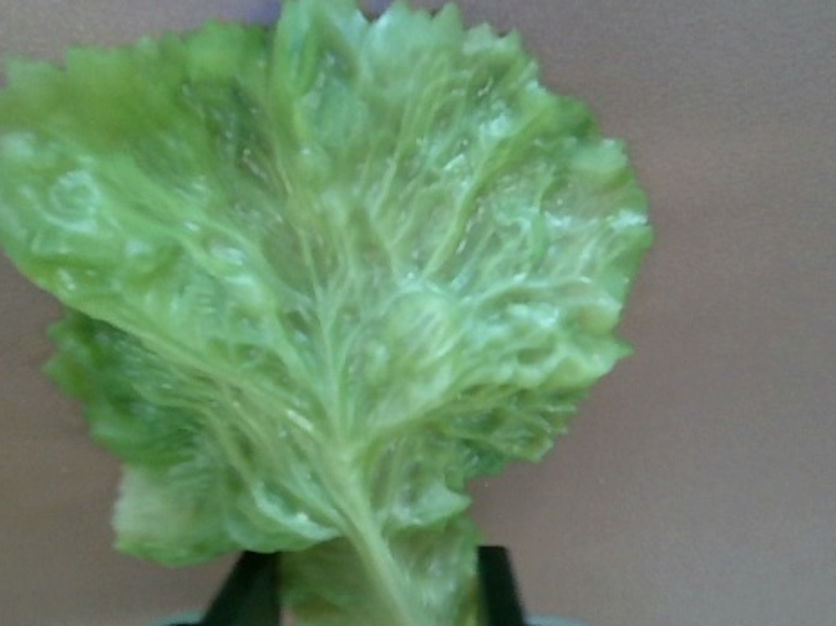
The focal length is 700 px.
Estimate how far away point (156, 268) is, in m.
0.107
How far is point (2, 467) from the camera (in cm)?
15.1
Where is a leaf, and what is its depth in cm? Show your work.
Position in the image: (315, 290)
Endpoints: (165, 562), (399, 4)
Size in pixels = sqrt((399 - 165)**2 + (562 - 4)**2) = 605 px
Real size ~ 10.9 cm
Depth = focal length * real size / size in pixels = 700 * 10.9 / 605 = 12.6 cm
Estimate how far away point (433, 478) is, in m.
0.129
